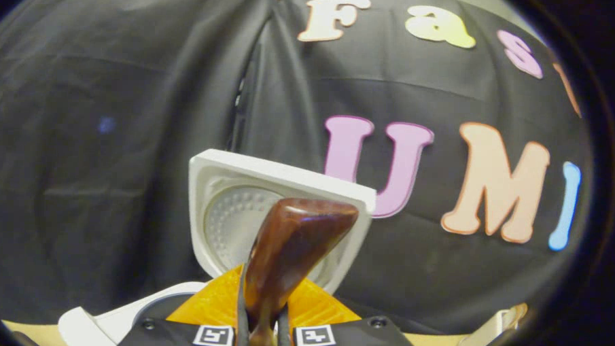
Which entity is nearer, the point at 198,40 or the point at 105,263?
the point at 105,263

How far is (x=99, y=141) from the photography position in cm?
43.5

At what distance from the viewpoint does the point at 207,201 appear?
26.9cm

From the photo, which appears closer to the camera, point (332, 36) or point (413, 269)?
point (413, 269)

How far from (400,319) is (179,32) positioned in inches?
53.04

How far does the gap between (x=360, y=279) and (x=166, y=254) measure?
2.280 feet

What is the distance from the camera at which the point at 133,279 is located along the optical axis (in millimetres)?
511

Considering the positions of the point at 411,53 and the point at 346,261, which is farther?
the point at 411,53

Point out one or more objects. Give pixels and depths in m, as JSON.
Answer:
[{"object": "wooden spoon", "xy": [283, 254], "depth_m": 0.070}]

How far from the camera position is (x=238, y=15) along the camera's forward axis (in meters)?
0.699

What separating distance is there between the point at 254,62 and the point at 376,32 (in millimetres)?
500

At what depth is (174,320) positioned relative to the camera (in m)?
0.061

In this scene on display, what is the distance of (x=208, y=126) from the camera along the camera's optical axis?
2.331ft

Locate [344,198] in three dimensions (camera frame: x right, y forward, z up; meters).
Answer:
(0.034, 0.193, -0.026)

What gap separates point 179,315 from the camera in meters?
0.066

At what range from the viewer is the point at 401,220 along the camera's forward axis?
0.532 metres

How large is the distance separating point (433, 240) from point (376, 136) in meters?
0.353

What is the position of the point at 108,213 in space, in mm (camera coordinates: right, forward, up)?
(-615, 459, -147)
